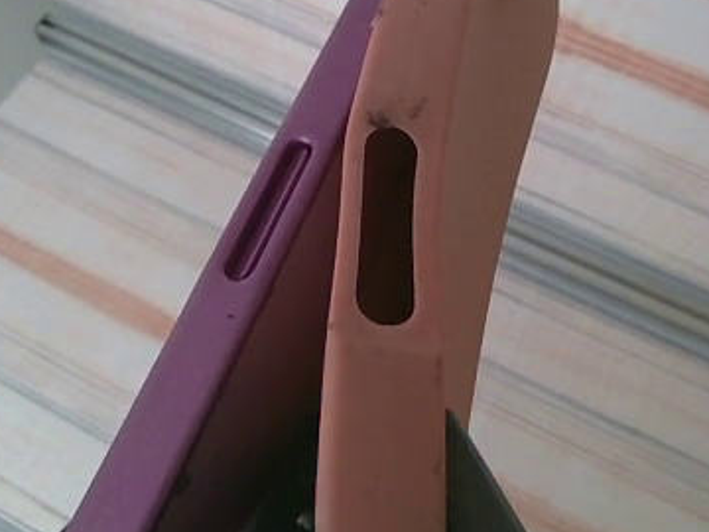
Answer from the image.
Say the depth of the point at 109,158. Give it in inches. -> around 34.8 inches
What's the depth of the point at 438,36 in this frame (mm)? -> around 87 millimetres
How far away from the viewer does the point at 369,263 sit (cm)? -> around 7.8 centimetres
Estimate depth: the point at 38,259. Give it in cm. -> around 83.8 centimetres
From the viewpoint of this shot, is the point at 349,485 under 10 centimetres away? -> yes
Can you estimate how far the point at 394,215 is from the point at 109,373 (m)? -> around 0.762 metres
